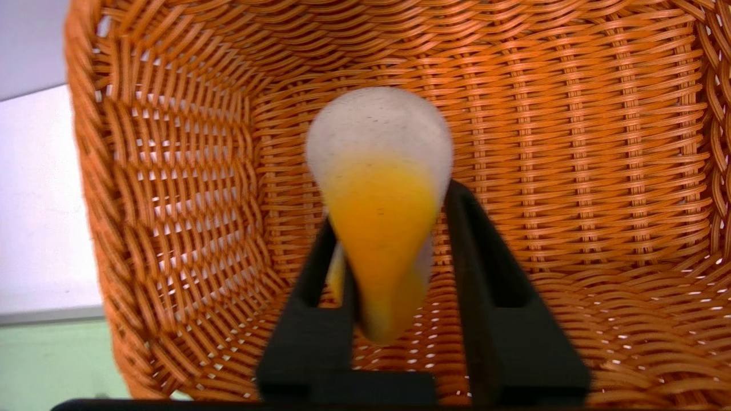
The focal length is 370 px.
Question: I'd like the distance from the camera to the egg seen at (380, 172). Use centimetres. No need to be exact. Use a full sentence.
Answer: Looking through the camera, the egg seen at (380, 172) is about 8 cm away.

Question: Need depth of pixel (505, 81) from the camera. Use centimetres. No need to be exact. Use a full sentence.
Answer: The range from the camera to pixel (505, 81) is 19 cm.

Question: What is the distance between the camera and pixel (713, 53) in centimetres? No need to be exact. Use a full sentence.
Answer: From the lens, pixel (713, 53) is about 16 cm away.

